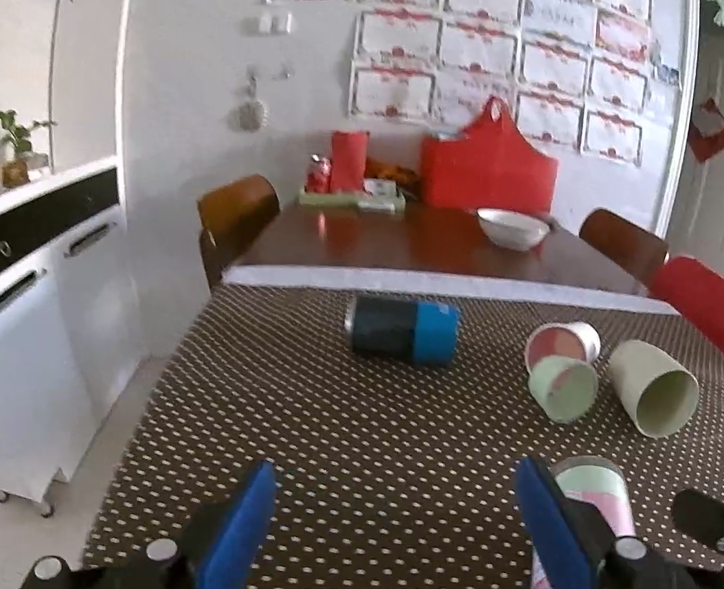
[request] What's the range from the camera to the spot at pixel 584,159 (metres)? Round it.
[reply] About 1.40 metres.
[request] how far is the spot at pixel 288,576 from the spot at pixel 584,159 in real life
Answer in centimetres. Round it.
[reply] About 164 centimetres.
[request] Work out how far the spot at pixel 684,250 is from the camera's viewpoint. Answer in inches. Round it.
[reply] About 82 inches.
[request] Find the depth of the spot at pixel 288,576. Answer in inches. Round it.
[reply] About 9 inches.
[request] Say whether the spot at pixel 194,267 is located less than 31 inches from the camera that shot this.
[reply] No.
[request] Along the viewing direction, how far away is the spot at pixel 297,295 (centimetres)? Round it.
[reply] About 62 centimetres.
